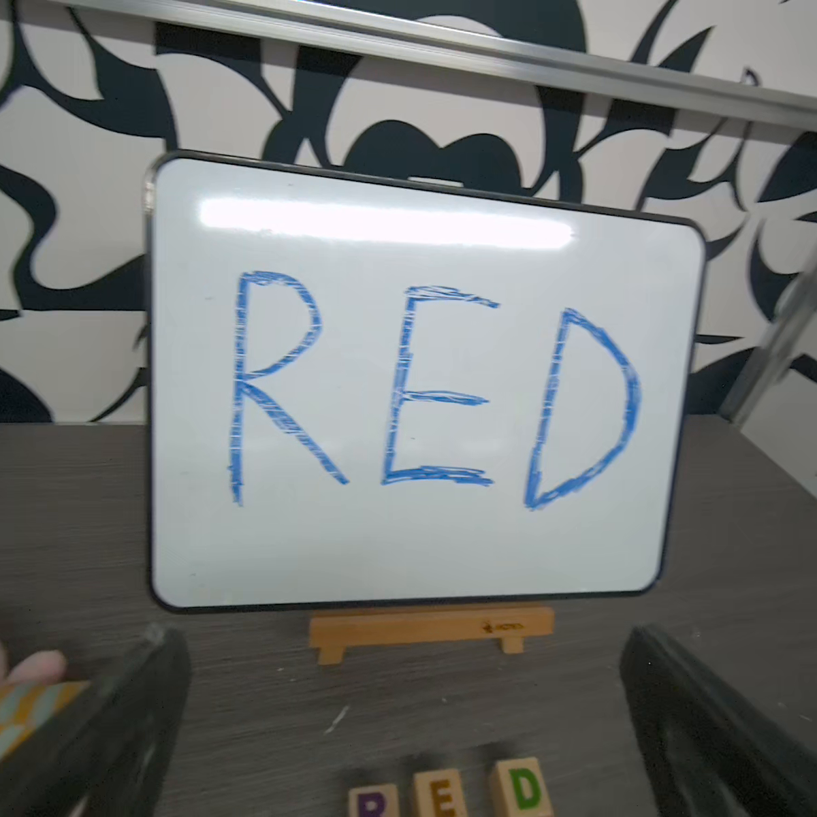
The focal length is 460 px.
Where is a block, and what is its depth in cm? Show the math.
Pixel: (518, 790)
Opposite edges: (491, 792), (546, 786)
Apparent span = √((546 - 491)² + (792 - 786)²) = 55 px
True span ≈ 3.6 cm
Distance = focal length × true span / apparent span = 460 × 3.6 / 55 = 30.1 cm
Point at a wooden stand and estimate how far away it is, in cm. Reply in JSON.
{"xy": [459, 622], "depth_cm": 36.3}
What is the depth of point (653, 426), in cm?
39.0
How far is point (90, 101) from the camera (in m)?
0.418
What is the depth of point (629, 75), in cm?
47.1
